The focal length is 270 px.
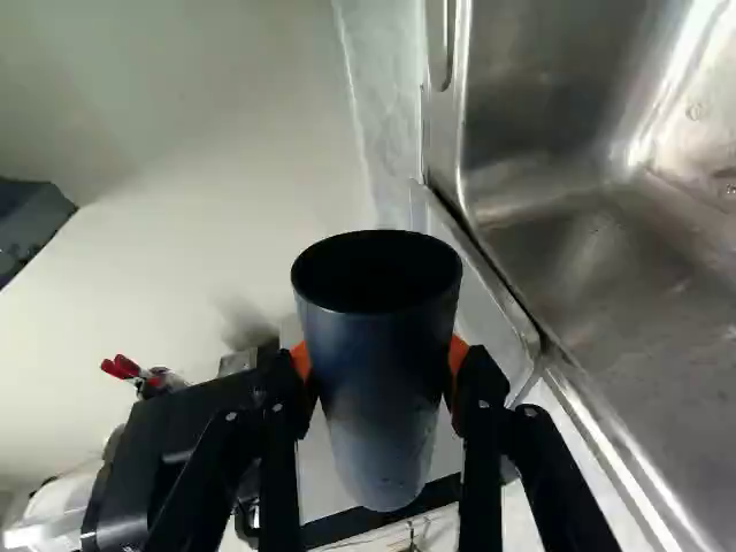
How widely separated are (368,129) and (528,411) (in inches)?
15.85

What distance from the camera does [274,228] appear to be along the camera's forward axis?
0.50 m

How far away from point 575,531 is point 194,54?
501mm

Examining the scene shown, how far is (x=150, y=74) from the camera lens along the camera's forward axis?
12.53 inches

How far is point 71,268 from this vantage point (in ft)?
1.51

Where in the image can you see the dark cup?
[381, 386]

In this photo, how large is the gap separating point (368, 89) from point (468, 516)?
17.10 inches

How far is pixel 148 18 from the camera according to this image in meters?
0.29

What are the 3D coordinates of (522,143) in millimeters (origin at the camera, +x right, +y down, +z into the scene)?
(163, -161, 309)

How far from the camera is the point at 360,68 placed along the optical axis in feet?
1.13

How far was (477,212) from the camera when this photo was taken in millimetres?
337

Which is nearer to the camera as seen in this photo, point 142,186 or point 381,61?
point 381,61

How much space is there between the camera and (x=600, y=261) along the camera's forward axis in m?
0.28

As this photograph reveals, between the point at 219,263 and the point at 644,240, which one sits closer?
the point at 644,240

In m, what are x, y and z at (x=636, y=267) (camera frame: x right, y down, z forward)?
(0.247, -0.017, 0.258)

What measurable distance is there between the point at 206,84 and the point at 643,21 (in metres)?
0.47

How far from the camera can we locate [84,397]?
0.69 meters

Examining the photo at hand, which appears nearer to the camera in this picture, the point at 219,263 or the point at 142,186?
the point at 142,186
